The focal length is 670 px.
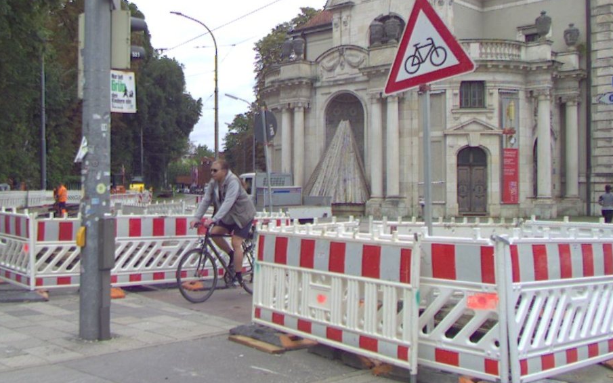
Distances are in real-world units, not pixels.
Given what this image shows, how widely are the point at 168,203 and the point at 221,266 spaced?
7484 millimetres

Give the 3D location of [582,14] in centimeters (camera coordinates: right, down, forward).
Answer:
(1386, -881, 3796)

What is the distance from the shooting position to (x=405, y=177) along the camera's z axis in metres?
34.4

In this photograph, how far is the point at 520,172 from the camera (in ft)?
113

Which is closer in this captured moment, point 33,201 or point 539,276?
point 539,276

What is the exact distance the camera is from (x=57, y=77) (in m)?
54.2

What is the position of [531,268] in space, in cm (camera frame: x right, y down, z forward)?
(153, 51, 512)

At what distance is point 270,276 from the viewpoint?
6.69 m

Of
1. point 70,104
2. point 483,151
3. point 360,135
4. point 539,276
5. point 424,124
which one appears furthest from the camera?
point 70,104

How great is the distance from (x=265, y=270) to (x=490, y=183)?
28627 mm

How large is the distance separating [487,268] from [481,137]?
29.4 meters

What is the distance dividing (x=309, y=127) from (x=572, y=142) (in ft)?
43.4

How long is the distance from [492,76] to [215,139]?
1350 centimetres

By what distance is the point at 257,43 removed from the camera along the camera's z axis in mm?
76753

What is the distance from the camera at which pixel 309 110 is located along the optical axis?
3803cm

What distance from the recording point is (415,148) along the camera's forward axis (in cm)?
3423

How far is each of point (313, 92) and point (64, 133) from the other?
25.9m

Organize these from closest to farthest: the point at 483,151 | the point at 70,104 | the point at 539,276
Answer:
the point at 539,276, the point at 483,151, the point at 70,104

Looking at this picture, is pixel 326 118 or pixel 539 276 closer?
pixel 539 276

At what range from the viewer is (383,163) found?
3436 centimetres

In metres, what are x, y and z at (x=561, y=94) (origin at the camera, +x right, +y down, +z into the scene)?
(12.79, -4.85, 37.80)

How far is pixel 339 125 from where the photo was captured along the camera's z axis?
36.9 m

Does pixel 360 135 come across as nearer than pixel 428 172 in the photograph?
No
